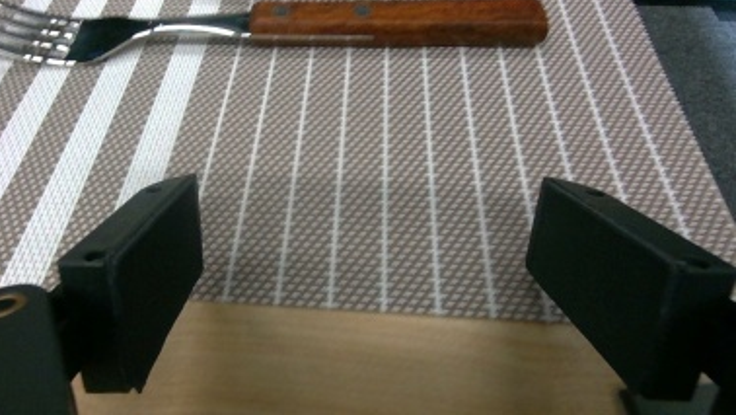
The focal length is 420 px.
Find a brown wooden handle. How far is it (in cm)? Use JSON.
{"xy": [493, 20], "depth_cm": 13.6}
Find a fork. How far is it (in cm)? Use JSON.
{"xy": [37, 37], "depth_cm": 15.2}
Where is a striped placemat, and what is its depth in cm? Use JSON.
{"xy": [370, 156], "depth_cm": 12.2}
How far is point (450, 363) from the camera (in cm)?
9.3
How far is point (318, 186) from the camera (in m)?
0.12
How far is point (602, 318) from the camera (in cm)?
7.2
